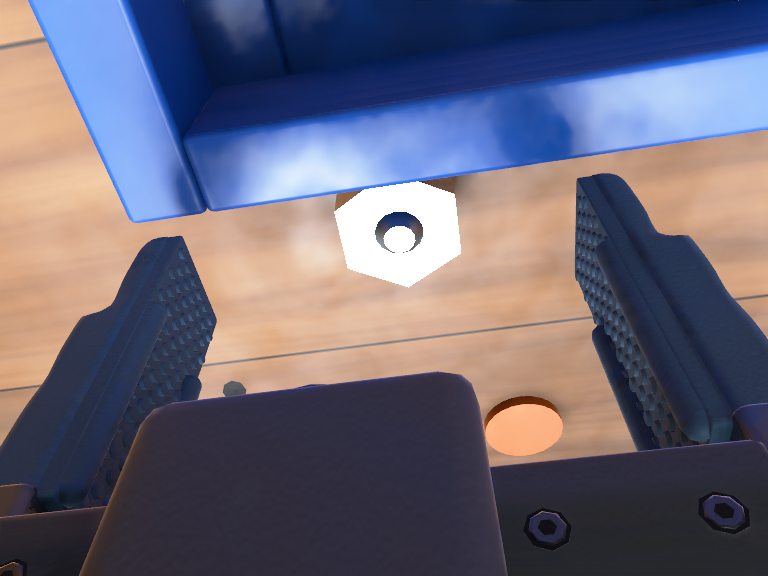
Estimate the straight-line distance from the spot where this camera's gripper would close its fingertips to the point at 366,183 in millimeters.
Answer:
20

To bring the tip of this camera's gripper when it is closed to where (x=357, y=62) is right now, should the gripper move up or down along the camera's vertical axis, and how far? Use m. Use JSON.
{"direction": "up", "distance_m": 0.056}

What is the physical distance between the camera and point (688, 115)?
0.498ft

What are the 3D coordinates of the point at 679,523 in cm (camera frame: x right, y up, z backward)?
(3.0, -2.4, -6.4)

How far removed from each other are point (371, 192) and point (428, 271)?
3.5 cm

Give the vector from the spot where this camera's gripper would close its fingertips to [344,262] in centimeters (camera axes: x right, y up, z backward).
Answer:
(-1.5, 0.1, -8.5)

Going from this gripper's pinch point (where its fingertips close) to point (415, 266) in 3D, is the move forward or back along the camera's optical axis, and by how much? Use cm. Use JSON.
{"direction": "forward", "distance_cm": 5.3}

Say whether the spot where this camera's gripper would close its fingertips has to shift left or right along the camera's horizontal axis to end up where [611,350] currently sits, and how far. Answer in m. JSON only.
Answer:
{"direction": "right", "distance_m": 0.048}

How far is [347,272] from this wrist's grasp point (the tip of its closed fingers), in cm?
8.9

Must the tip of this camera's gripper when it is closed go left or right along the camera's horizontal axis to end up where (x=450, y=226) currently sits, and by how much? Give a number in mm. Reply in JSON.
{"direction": "right", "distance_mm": 22}

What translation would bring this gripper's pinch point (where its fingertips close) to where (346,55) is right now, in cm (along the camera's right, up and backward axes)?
(-1.0, 5.8, -2.1)

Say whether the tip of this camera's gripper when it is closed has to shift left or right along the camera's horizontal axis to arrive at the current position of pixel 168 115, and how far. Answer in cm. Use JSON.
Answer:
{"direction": "left", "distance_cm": 5.2}

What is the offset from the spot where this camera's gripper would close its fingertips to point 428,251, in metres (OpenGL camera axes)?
(0.015, 0.004, -0.049)

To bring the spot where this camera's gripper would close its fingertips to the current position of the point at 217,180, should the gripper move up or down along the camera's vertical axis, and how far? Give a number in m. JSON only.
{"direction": "up", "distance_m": 0.019}

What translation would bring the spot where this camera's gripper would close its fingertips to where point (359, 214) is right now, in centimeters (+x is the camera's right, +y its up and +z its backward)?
(-0.7, 1.5, -4.1)

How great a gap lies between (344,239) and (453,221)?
0.117 feet

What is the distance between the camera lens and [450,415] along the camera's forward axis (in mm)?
52

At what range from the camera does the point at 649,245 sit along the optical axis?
11.8 cm

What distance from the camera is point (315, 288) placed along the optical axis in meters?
0.251

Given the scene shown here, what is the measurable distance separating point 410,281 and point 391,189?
36mm
